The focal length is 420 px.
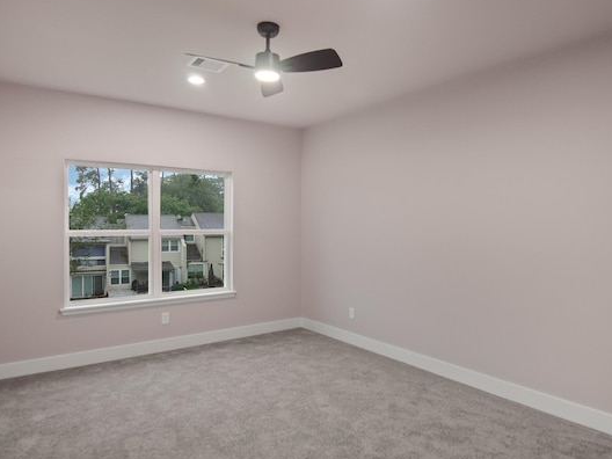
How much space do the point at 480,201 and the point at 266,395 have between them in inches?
93.4

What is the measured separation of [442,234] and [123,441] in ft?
9.67

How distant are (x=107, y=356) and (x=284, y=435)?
2348 mm

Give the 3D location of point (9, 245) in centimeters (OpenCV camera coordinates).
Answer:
(-263, 14, 379)

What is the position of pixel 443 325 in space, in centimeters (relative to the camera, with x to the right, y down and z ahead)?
(125, 87, 383)

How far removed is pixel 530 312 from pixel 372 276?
171 centimetres

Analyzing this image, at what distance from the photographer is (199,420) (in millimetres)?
2969

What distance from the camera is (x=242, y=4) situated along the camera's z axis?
242cm

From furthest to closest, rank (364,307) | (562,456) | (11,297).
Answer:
(364,307), (11,297), (562,456)

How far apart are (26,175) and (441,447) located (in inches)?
158

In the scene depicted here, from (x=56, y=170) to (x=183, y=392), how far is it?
2.36 m

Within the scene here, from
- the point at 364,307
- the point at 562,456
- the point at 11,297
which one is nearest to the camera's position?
the point at 562,456

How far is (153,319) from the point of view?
4541 mm

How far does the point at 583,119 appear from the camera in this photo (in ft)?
9.43

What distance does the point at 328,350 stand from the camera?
4.54 meters

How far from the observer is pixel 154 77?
3607 millimetres

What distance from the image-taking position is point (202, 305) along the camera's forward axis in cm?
485

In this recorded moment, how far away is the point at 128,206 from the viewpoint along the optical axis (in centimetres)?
451

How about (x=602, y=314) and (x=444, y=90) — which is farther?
(x=444, y=90)

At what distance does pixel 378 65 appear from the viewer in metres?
3.35

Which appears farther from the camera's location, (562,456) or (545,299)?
(545,299)

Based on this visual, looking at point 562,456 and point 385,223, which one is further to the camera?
point 385,223

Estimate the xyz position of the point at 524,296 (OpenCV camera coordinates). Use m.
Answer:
(1.67, 0.51, 3.21)
